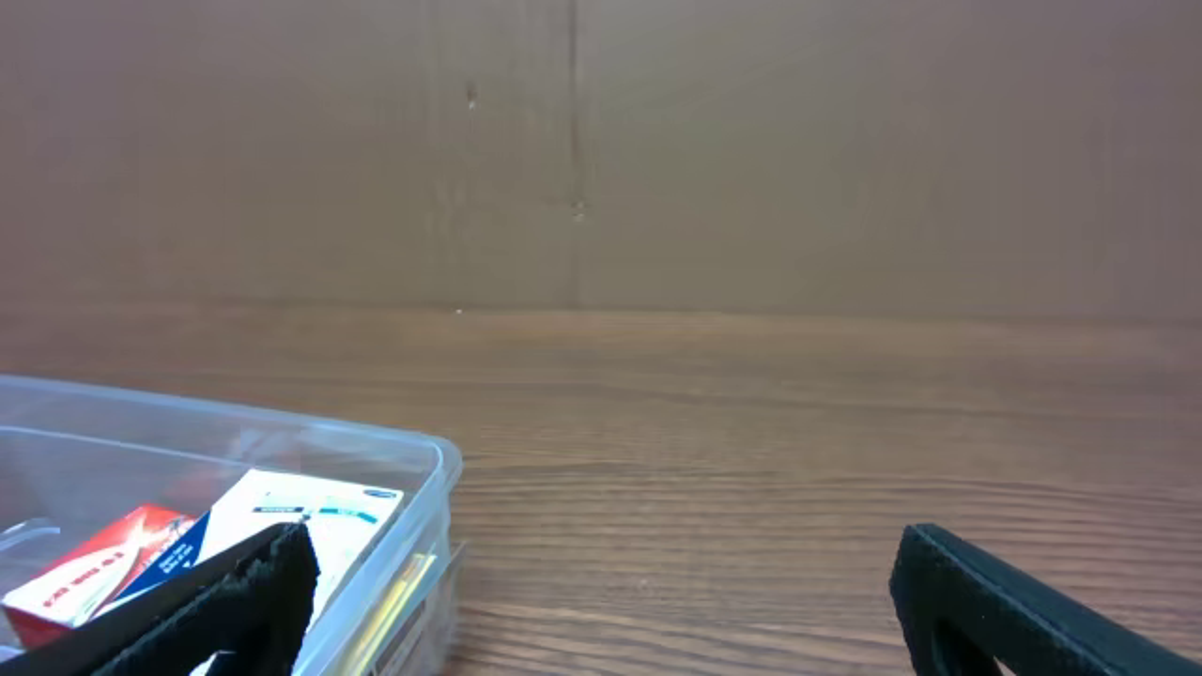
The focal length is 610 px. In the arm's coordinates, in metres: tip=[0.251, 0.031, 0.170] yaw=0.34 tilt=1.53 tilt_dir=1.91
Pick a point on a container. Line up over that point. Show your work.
Container: pixel (109, 449)
Spot straight below the gripper: below the image
Gap right in the image ≈ -0.276 m
Gap up in the image ≈ 0.201 m
Image right, in the arm's axes = (cos(yaw), sin(yaw)) = (cos(0.34), sin(0.34)) = (0.943, 0.333)
Image up, in the arm's axes = (-sin(yaw), cos(yaw)) = (-0.333, 0.943)
Move = gap right * image right + gap up * image up = -0.276 * (0.943, 0.333) + 0.201 * (-0.333, 0.943) = (-0.327, 0.098) m
Goal = tip + move = (0.251, 0.031) + (-0.327, 0.098) = (-0.076, 0.129) m
Length of the move = sqrt((-0.327)^2 + 0.098^2) = 0.341 m
Lined up to begin with (within 0.02 m)? 0.341 >= 0.02, so no
